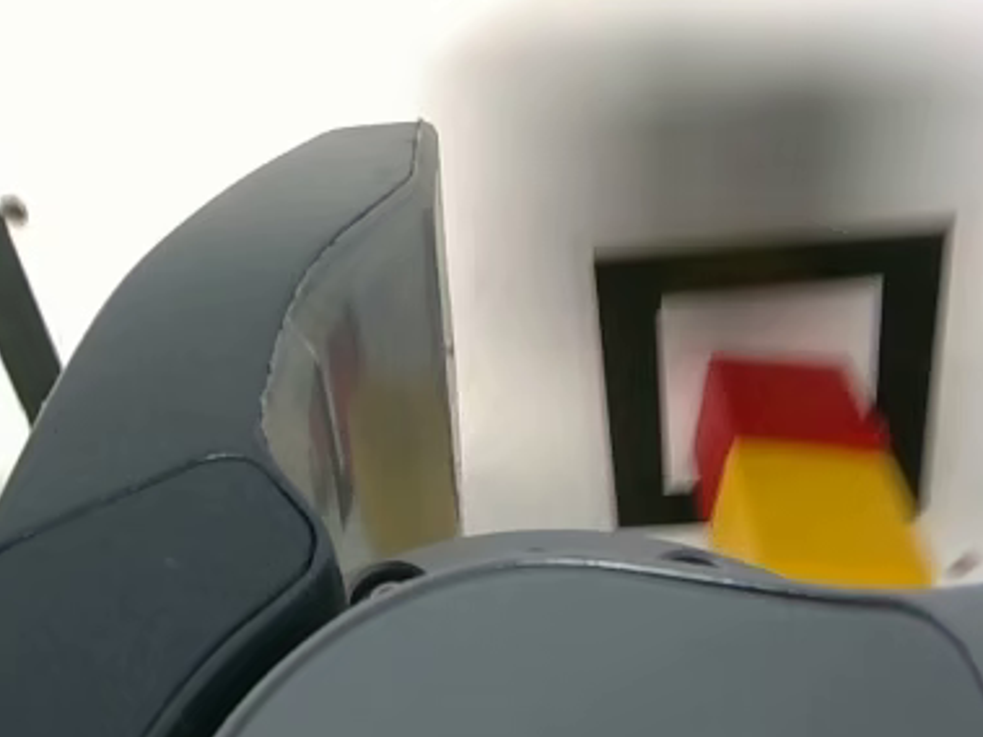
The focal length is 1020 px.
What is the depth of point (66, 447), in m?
0.077
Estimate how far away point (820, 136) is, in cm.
26.7
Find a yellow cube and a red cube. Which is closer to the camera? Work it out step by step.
Yellow cube: at (813, 512), depth ~ 24.8 cm
Red cube: at (784, 398), depth ~ 28.4 cm
Comparison: 24.8 < 28.4
Closer to the camera: yellow cube
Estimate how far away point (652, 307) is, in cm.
29.6
